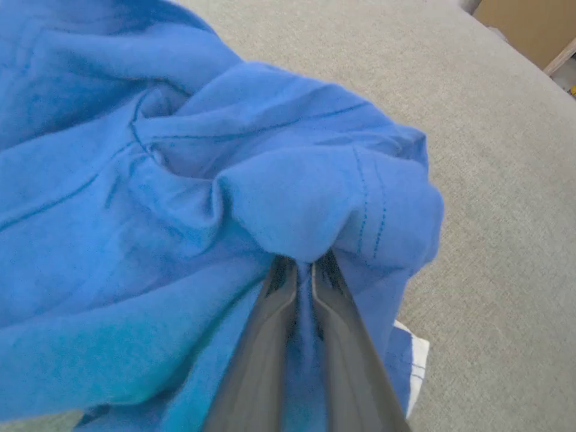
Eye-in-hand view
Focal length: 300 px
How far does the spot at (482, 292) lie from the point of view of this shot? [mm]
176 millimetres
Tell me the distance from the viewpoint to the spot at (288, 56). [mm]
256 millimetres
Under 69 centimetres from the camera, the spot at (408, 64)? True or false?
true
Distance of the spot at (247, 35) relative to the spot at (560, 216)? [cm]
31.0 centimetres
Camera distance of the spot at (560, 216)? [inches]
8.8 inches
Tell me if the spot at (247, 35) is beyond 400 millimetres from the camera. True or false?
false
